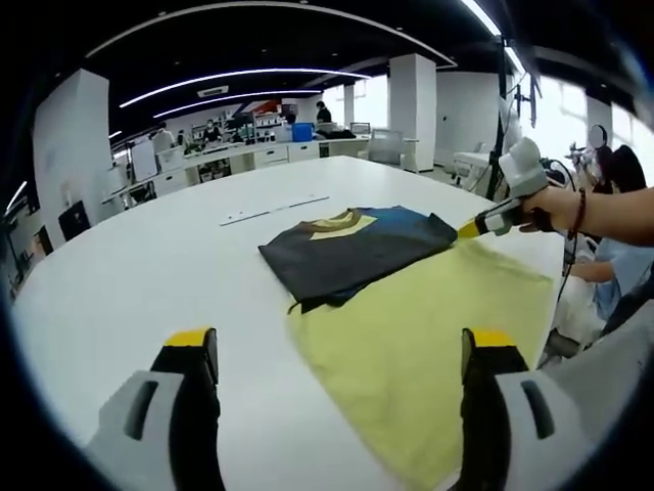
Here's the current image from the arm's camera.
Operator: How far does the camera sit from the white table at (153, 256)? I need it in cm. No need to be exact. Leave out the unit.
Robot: 34
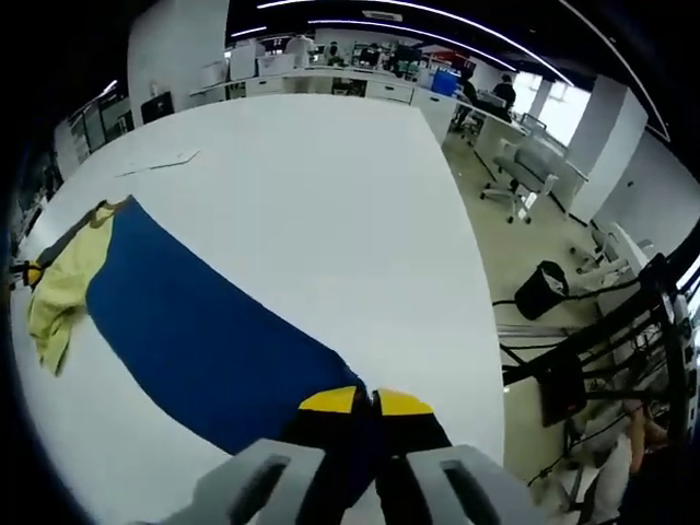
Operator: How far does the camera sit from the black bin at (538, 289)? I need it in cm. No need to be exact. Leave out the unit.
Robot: 100
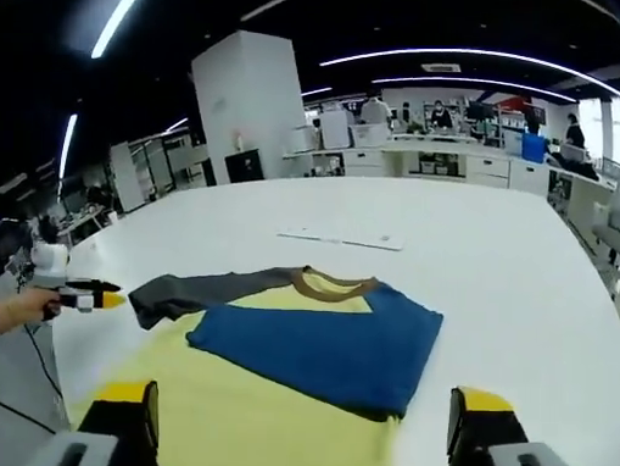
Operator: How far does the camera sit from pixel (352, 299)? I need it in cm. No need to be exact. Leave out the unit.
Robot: 35
